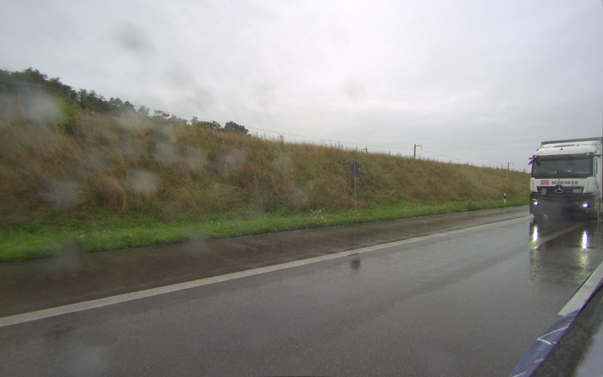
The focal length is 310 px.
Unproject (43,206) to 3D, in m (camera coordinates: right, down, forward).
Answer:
(-7.68, 0.64, 9.43)

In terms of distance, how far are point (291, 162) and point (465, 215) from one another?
12098 millimetres

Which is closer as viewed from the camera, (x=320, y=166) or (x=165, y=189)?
(x=165, y=189)

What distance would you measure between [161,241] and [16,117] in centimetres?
926

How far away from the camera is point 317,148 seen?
2260 cm

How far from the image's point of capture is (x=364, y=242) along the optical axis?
20698 mm

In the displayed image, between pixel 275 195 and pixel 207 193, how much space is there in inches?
143

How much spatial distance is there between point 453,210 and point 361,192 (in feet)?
18.0

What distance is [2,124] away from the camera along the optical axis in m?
10.7

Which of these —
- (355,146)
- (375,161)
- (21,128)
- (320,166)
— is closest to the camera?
(21,128)

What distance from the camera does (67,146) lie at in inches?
433

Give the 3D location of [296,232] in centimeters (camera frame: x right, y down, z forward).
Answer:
(-2, 165, 1116)

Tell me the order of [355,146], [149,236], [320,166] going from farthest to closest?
[355,146]
[320,166]
[149,236]

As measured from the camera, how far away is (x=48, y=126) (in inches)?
507

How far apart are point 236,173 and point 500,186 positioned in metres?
35.2

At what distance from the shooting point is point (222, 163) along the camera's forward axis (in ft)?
49.7

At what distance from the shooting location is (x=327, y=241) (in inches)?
753

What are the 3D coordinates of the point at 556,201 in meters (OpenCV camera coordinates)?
(12.48, 0.75, 15.00)

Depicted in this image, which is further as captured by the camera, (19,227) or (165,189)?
(165,189)

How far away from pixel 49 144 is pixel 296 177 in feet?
36.0

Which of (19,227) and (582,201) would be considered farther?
(582,201)

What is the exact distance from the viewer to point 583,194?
14.3 metres

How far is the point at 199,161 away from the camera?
14116 mm
